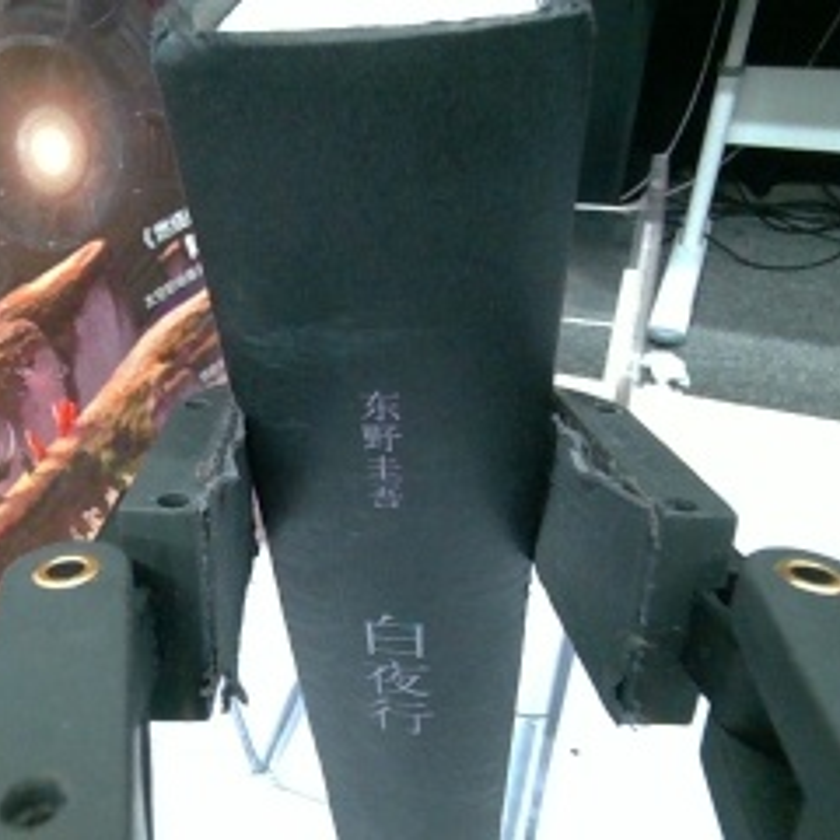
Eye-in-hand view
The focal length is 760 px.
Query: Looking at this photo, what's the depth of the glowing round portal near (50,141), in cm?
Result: It's about 19.5 cm away.
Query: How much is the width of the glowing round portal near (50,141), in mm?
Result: I'd say 18 mm.
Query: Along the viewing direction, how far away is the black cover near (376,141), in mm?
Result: It's roughly 68 mm from the lens.
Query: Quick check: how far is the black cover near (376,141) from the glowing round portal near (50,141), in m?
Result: 0.155 m or so.
